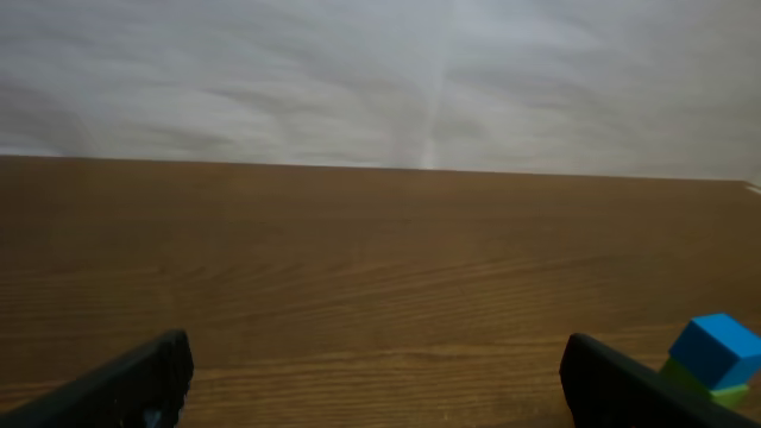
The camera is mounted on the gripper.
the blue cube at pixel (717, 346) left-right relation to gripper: right
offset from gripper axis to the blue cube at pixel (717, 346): 7.4 inches right, 3.3 inches down
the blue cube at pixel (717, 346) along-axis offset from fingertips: 3.6 inches
